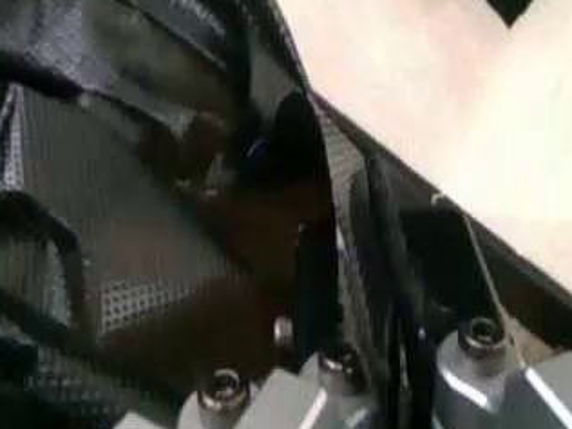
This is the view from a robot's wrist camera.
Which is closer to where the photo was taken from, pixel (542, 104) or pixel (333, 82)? pixel (542, 104)
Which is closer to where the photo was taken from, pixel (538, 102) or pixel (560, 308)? pixel (538, 102)
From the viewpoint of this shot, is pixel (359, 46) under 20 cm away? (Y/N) N
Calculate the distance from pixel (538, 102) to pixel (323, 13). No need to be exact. 15 cm
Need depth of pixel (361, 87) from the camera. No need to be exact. 43 cm
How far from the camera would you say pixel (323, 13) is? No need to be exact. 41 cm
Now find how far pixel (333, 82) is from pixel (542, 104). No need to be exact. 15 cm
